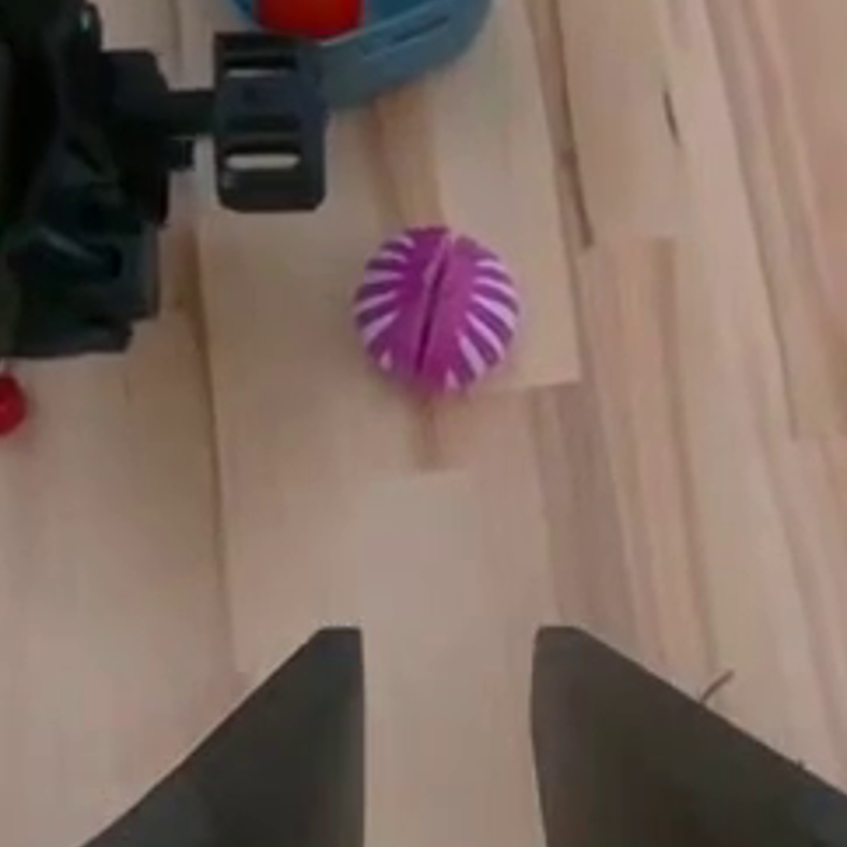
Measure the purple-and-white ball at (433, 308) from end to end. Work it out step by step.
Real size ≈ 5.5 cm
Edge pixels: (364, 274), (508, 346)
Apparent size = √((508 − 364)² + (346 − 274)²) = 161 px
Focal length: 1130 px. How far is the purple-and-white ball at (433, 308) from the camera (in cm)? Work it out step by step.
Distance from the camera = focal length × real size ÷ apparent size = 1130 × 5.5 ÷ 161 = 38.6 cm
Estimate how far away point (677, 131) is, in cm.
43.1
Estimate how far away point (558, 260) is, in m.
0.423
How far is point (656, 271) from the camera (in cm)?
41.9
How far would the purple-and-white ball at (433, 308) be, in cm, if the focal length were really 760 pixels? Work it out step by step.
Distance from the camera = focal length × real size ÷ apparent size = 760 × 5.5 ÷ 161 = 26.0 cm
